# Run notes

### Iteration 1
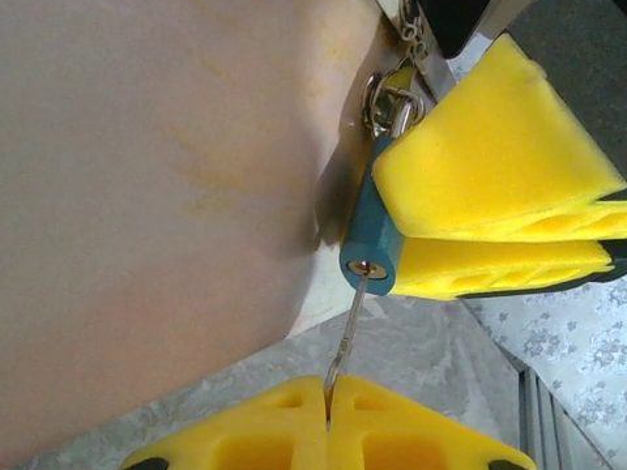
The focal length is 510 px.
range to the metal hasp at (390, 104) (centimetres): 12.4
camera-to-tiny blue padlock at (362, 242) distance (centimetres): 9.9
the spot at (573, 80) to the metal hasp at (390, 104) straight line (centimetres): 4.3

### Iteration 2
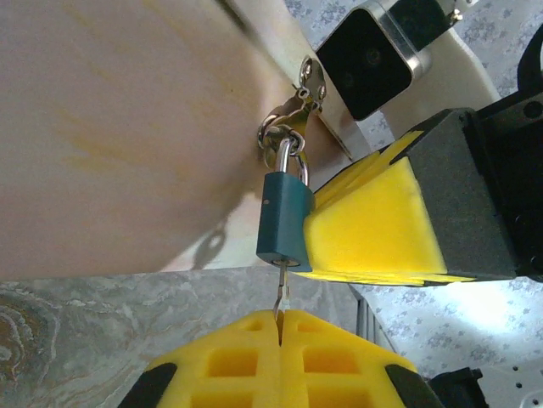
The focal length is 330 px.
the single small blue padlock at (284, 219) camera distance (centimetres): 9.2
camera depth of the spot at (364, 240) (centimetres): 9.4
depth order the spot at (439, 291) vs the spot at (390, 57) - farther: spot at (439, 291)
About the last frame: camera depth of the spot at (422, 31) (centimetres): 14.1

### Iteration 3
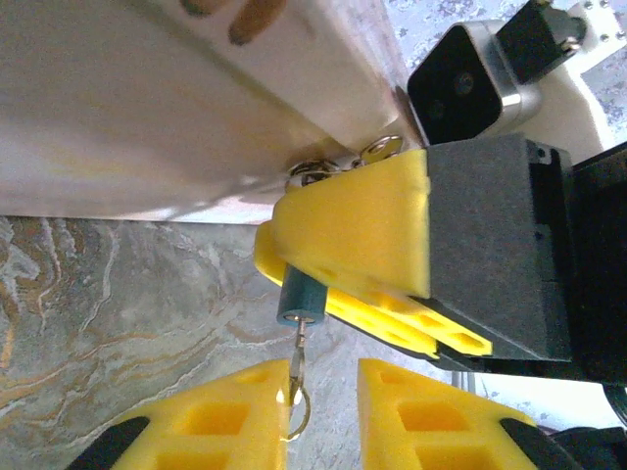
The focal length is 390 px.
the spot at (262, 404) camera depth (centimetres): 6.9

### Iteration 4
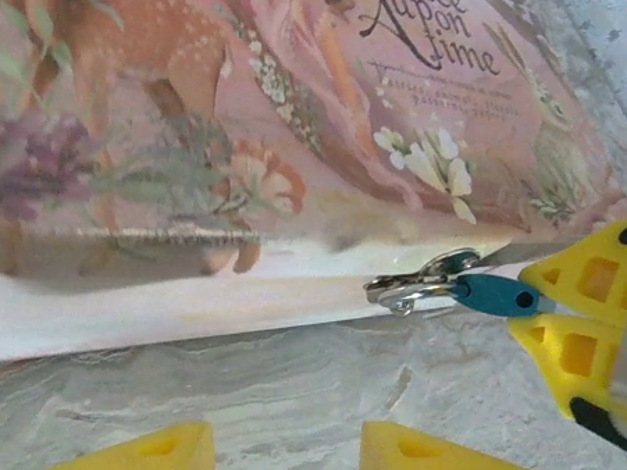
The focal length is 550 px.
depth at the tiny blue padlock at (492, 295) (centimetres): 15.8
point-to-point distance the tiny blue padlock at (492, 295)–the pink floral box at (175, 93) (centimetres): 10.2
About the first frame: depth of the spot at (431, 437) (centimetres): 7.1
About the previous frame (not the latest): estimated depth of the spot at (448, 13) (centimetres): 57.8
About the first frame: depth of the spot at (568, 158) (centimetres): 8.5
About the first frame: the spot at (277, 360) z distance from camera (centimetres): 30.9
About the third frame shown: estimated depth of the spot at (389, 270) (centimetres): 7.7
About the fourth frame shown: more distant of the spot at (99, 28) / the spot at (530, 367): spot at (530, 367)
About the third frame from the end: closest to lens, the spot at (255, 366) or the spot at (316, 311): spot at (255, 366)
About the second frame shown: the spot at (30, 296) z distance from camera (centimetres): 16.0
